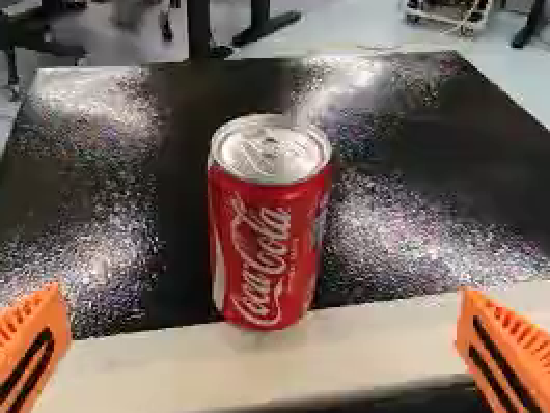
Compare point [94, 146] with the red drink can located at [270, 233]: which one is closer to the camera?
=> The nearer one is the red drink can located at [270, 233].
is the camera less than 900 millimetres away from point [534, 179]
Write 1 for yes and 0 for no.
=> 1
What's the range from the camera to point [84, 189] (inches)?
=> About 14.6 inches.
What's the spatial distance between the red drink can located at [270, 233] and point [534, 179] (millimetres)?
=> About 275 millimetres, straight-line.
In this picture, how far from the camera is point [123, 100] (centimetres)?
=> It's 47.5 centimetres away.
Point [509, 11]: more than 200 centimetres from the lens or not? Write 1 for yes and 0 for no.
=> 1
